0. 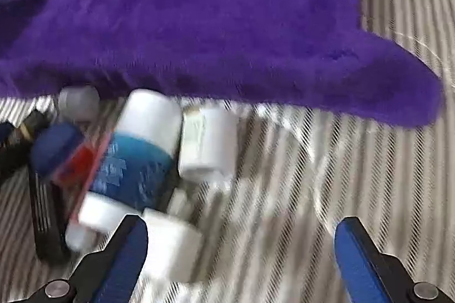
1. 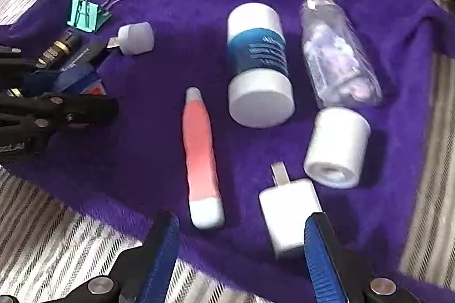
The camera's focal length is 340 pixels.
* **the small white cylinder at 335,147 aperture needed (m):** 0.03
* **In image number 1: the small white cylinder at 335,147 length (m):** 0.04
